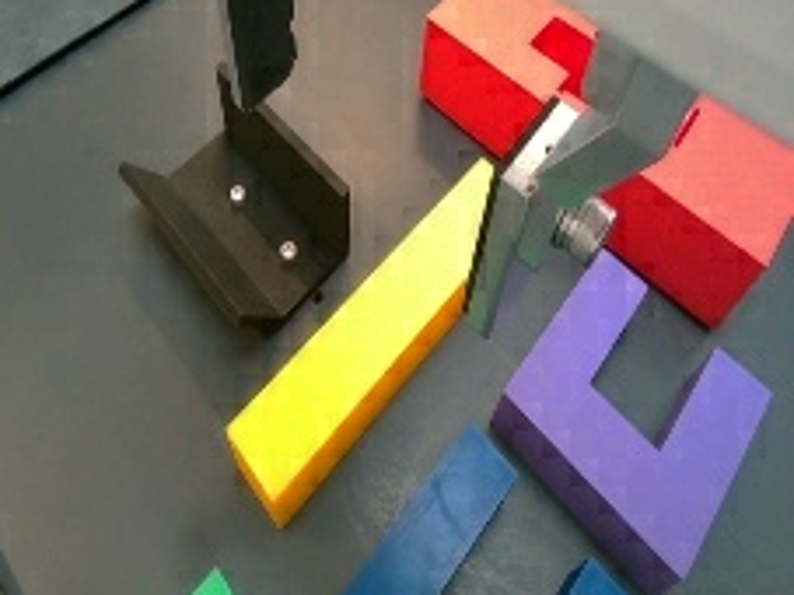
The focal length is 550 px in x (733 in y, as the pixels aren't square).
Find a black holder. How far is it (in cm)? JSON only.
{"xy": [257, 218], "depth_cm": 35.8}
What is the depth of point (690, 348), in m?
0.325
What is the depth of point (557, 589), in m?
0.268
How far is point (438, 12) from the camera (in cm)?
37.6
